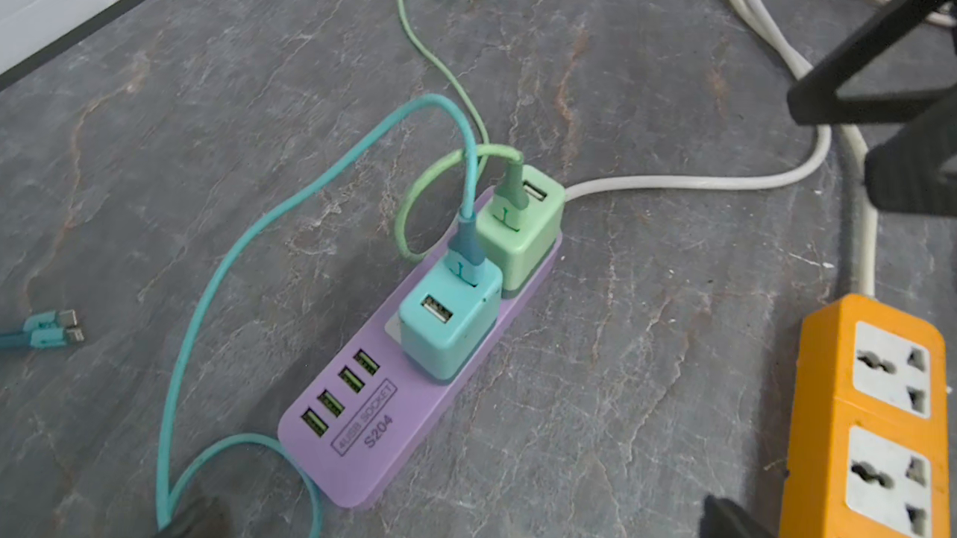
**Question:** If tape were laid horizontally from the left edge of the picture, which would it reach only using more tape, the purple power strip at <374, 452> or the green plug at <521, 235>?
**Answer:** the green plug

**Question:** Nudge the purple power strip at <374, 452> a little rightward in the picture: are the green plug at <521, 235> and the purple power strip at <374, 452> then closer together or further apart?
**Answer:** closer together

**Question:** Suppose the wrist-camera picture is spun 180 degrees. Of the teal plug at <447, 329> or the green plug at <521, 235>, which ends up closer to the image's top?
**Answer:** the teal plug

